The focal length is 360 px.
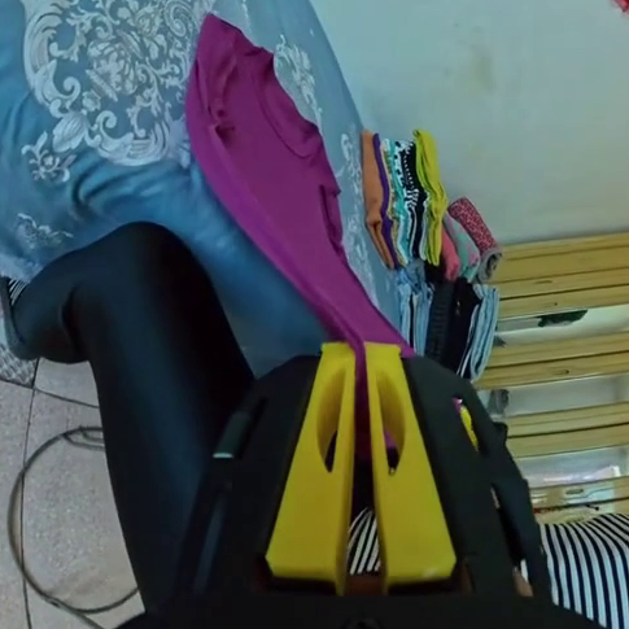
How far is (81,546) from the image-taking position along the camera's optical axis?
76.8 centimetres

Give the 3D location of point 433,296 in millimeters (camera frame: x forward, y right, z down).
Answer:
(1740, 588, -98)

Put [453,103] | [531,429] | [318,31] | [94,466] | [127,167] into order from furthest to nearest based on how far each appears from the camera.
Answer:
[531,429] → [453,103] → [318,31] → [94,466] → [127,167]

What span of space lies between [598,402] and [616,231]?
128.9 centimetres

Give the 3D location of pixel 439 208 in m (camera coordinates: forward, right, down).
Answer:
(1.276, 0.452, -0.404)

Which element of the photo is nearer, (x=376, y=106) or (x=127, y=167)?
(x=127, y=167)

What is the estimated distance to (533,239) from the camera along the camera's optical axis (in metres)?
2.298

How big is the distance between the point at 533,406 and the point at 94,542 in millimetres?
2325

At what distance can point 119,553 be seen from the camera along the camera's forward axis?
86.7 centimetres

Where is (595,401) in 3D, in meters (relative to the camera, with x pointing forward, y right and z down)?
(1.777, 1.745, 0.503)

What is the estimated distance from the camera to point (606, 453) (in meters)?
1.632

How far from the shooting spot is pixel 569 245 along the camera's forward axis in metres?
2.139

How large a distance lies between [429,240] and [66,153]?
134.1 cm

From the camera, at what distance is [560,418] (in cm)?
180.9

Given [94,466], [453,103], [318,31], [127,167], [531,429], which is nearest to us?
[127,167]

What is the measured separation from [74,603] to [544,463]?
2386mm

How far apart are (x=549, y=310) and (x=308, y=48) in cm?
203.0

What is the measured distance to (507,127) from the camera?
60.40 inches

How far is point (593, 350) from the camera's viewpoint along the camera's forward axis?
1848 millimetres

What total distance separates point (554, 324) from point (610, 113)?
1361 millimetres

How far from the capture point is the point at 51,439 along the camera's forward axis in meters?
0.792

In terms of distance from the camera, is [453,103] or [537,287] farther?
[537,287]

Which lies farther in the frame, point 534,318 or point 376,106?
point 534,318
